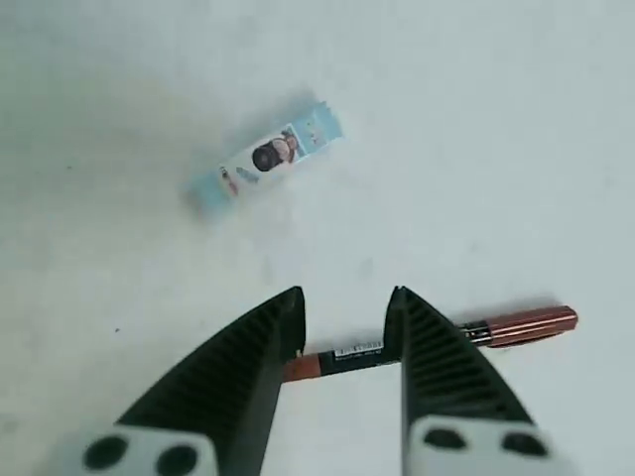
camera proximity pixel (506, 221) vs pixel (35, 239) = pixel (35, 239)
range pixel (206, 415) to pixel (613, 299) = 0.236 metres
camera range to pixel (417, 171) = 0.211 metres
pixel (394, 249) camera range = 0.217 metres
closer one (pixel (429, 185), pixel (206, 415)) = pixel (206, 415)
